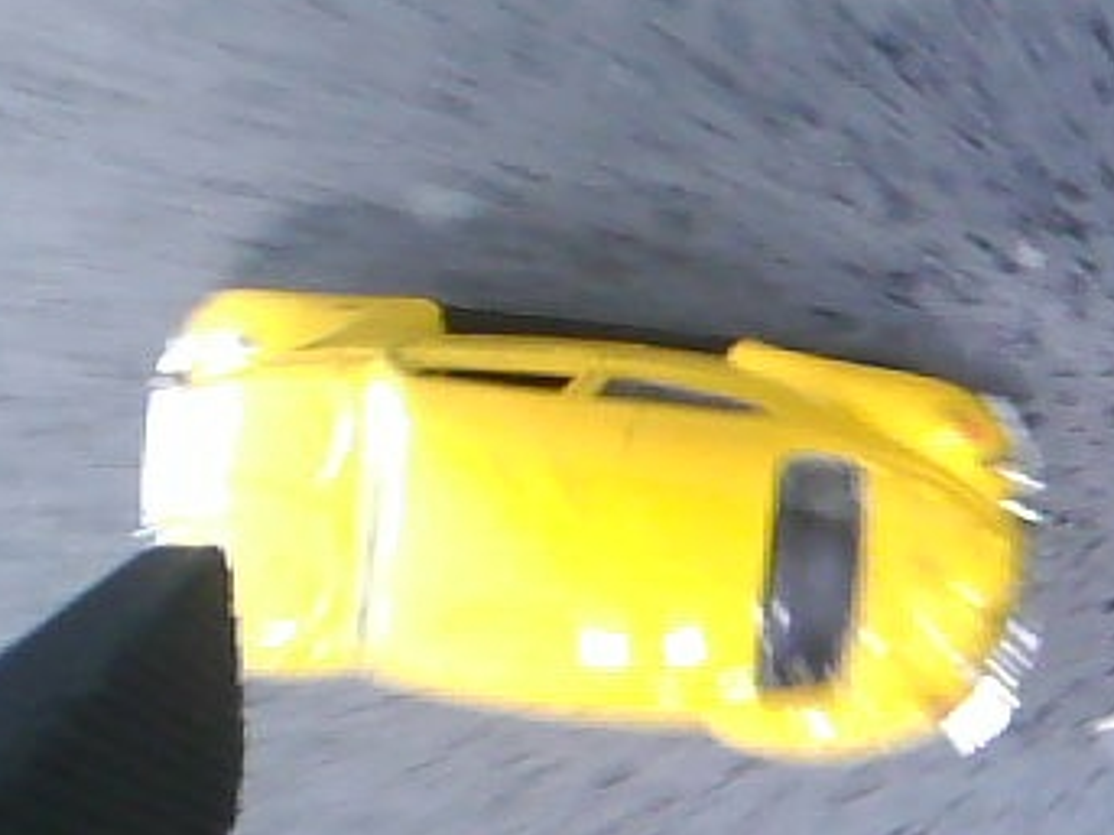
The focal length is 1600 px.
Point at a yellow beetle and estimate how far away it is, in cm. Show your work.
Position in the image: (758, 540)
Edges: (148, 448), (1020, 588)
Apparent size = √((1020 − 148)² + (588 − 448)²) = 883 px
Physical size ≈ 10.0 cm
Depth = focal length × physical size ÷ apparent size = 1600 × 10.0 ÷ 883 = 18.1 cm
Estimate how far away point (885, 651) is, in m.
0.17
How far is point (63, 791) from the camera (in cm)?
8.4
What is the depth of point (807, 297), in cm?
20.7
